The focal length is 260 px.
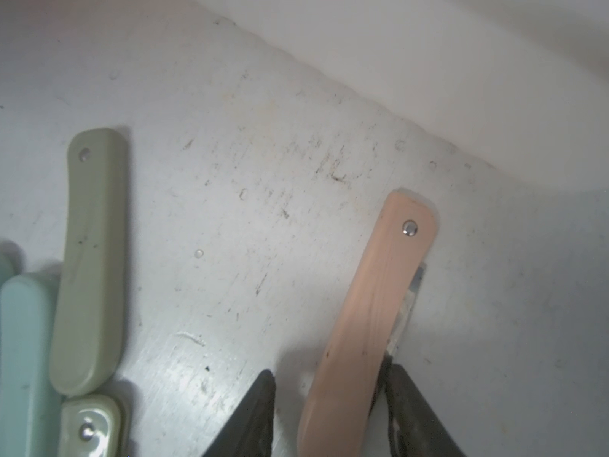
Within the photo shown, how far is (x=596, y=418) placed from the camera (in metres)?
0.09

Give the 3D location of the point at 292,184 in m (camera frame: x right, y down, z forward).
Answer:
(-0.005, -0.018, 0.112)

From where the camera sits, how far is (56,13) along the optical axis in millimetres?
136

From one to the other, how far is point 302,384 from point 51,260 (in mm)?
121

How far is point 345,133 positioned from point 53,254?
5.51 inches

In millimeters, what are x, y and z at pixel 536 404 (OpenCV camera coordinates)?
(84, 60, 92)

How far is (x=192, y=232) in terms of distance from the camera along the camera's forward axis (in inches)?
4.37

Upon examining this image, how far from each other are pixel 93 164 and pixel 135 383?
0.288ft

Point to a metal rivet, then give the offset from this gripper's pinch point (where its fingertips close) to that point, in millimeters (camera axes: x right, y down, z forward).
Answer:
(408, 229), offset (35, -52, 4)

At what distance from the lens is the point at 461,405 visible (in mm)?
93

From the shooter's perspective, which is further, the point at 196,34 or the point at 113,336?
the point at 196,34

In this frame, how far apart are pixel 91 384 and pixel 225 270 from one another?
6.3cm

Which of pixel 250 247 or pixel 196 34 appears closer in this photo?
pixel 250 247

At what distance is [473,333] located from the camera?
0.10 m

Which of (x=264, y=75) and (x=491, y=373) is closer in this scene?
(x=491, y=373)

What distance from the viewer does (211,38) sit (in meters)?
0.13

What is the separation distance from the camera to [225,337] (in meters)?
0.10

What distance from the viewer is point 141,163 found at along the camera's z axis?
0.12 metres
